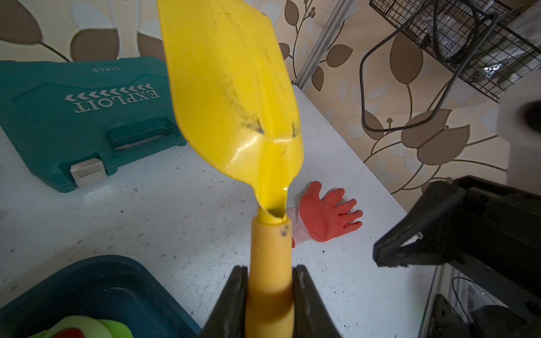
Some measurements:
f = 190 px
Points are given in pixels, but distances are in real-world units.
How far is the spot at pixel (71,71) located from the spot at pixel (459,267)? Answer: 53 cm.
What's the straight distance from the spot at pixel (129,207) over to the spot at pixel (220,47)? Answer: 29 cm.
Camera-to-spot at pixel (329,149) range? Answer: 60 cm.
Please tell me the depth of the spot at pixel (209,109) as seen from the camera. Answer: 7 cm.
Would you say the spot at pixel (71,71) or the spot at pixel (181,296) is farther from the camera? Answer: The spot at pixel (71,71).
Which one is closer to the lens, the spot at pixel (459,267) or the spot at pixel (220,47), in this image? Answer: The spot at pixel (220,47).
How far does the camera sit from the spot at pixel (129,207)? Answer: 27 cm.
